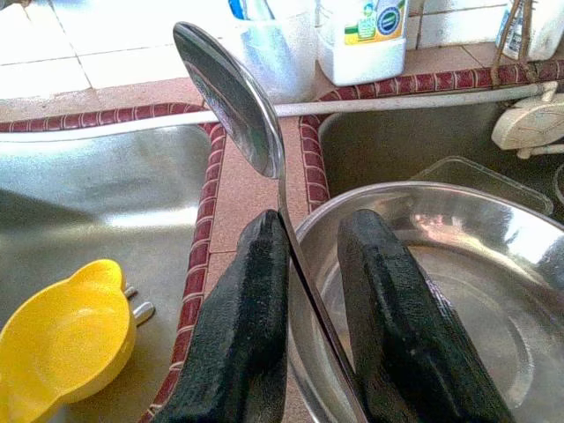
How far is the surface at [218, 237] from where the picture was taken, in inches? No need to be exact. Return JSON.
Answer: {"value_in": 9}
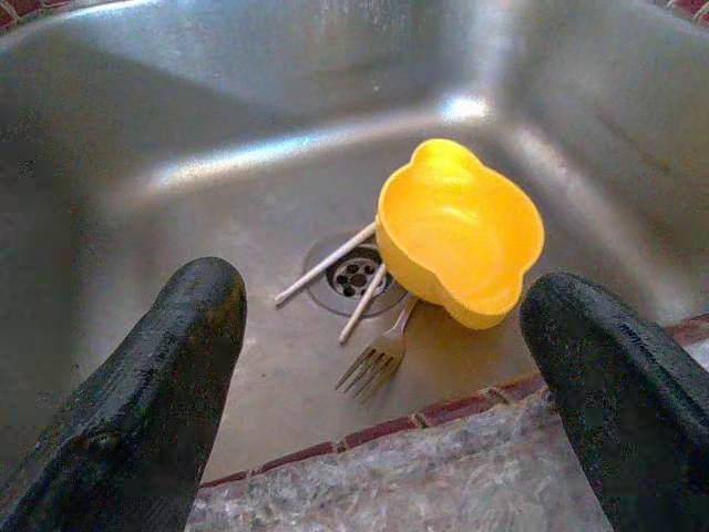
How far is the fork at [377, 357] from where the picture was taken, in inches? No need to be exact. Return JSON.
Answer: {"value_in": 11}
